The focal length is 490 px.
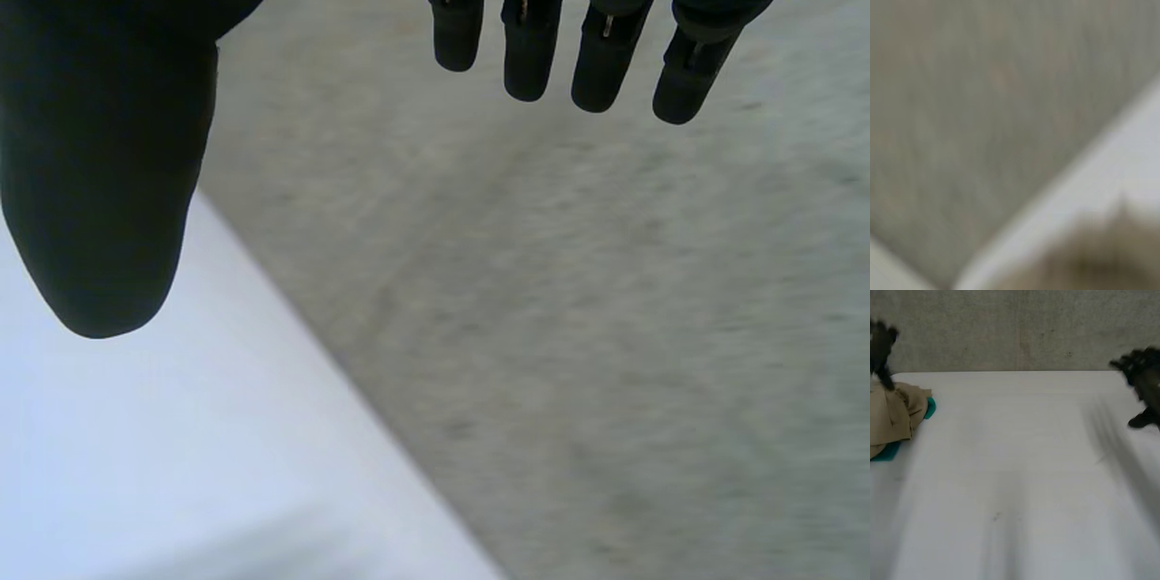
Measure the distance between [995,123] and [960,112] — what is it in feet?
0.147

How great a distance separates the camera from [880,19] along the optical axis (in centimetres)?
54.4

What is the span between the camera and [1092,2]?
0.581 meters

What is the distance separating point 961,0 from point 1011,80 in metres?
0.111

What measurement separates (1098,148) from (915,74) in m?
0.246

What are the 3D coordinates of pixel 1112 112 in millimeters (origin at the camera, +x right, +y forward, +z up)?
(119, 618, 41)

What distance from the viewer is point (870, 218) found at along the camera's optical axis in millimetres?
600

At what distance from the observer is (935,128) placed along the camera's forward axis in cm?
58.6

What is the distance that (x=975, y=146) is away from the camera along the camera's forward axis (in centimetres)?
60.0

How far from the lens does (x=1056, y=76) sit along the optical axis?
1.953 ft

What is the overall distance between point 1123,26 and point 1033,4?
11.3 cm

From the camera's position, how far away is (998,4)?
0.563 meters

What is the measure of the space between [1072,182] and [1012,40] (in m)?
0.195

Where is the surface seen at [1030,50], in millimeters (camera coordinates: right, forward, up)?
(17, 582, 114)

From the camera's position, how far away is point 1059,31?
0.583 meters

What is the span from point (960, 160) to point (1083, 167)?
6.15 inches

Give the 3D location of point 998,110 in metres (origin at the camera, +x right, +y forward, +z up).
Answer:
(-0.020, 0.594, 0.043)

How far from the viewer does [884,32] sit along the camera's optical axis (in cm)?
54.9
